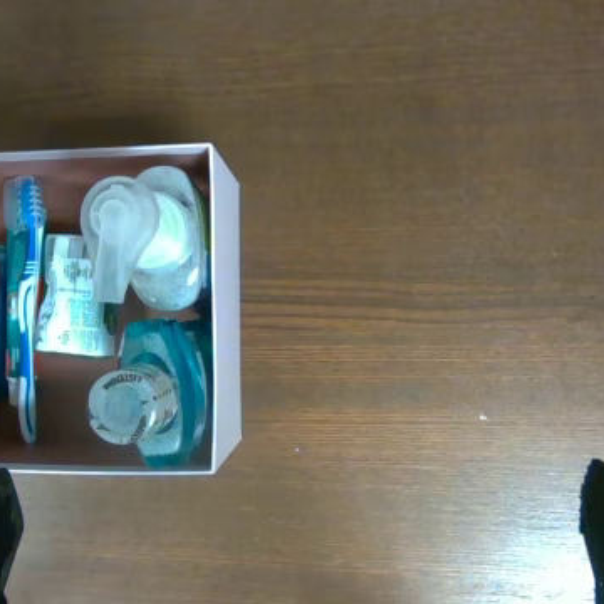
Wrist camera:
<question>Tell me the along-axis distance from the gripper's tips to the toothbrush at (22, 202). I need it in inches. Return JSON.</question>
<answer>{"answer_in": 11.7}</answer>
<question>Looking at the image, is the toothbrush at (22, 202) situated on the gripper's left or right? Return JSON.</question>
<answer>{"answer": "left"}</answer>
